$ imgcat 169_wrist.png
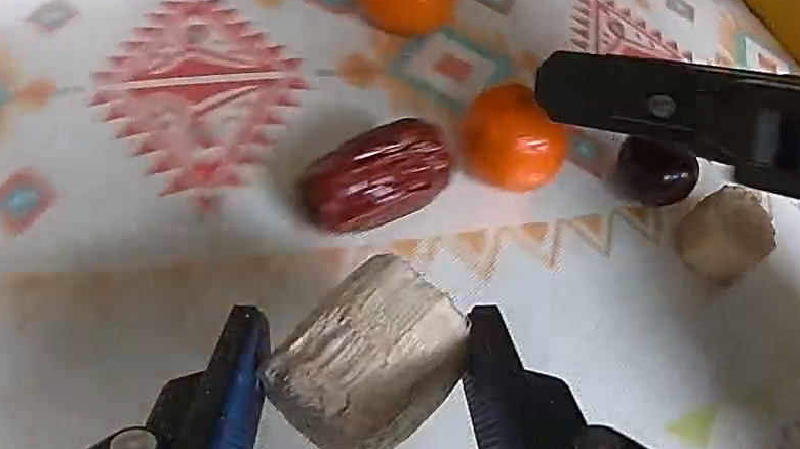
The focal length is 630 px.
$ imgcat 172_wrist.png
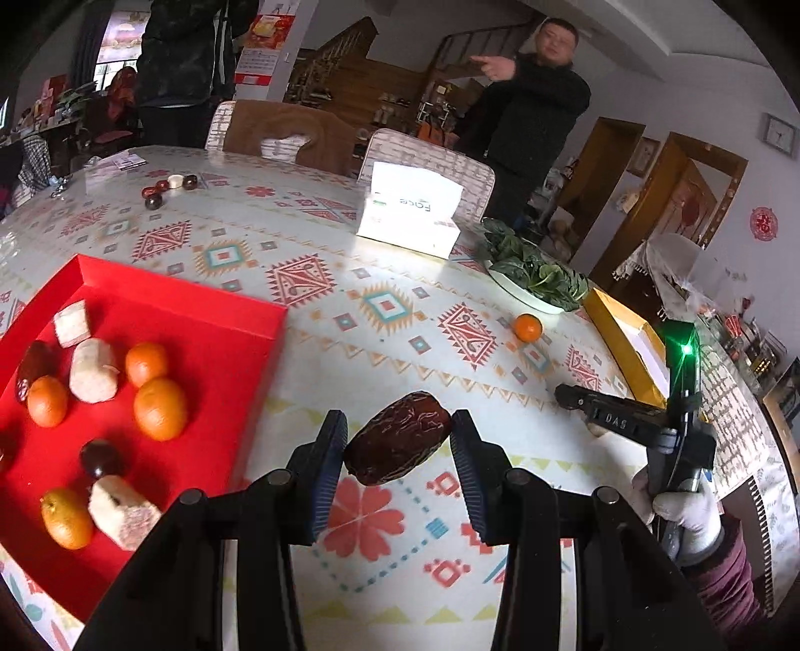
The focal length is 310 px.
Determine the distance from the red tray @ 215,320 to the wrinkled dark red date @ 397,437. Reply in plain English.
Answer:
Roughly 18.4 centimeters.
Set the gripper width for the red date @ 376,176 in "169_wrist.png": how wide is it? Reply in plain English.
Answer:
Maybe 2.5 centimeters.
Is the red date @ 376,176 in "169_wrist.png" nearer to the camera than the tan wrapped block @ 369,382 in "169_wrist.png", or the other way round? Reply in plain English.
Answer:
The nearer one is the tan wrapped block.
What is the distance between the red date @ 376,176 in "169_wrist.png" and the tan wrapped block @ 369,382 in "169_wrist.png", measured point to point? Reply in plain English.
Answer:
Roughly 7.0 centimeters in a straight line.
